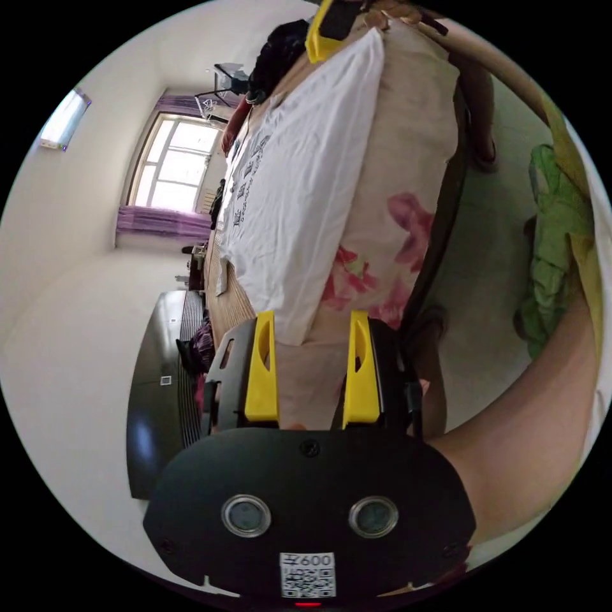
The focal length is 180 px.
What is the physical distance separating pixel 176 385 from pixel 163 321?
114.0 centimetres

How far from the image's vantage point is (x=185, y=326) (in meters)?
1.970

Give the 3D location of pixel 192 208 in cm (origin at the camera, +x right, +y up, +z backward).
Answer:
(-340.4, 302.6, -406.0)

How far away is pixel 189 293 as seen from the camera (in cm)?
264.9

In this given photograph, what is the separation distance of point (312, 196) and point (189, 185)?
5923 millimetres

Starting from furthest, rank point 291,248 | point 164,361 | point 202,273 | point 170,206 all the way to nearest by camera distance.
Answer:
point 170,206 > point 202,273 > point 164,361 > point 291,248

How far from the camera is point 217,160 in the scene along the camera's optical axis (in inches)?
145.75

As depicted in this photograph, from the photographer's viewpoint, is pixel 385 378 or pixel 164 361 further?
pixel 164 361

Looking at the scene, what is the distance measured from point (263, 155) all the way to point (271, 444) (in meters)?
0.695

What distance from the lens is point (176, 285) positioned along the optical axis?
3017 millimetres

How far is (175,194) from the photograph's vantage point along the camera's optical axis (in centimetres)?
356.6

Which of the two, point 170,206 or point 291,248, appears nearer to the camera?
point 291,248

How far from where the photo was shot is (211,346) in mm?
1034

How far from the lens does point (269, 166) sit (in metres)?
0.375

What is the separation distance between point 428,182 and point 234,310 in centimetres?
60.0

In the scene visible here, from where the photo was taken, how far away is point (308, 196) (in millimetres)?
221

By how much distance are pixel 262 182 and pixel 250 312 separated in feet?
1.160

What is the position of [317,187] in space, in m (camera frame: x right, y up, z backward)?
(0.010, 0.166, -0.207)

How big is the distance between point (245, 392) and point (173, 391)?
174.8 centimetres

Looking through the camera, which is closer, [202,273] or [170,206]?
[202,273]

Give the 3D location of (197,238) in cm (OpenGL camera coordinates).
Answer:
(-320.9, 211.2, -432.4)

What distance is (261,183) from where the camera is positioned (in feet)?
1.369

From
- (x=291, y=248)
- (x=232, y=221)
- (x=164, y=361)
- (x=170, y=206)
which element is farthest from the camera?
(x=170, y=206)
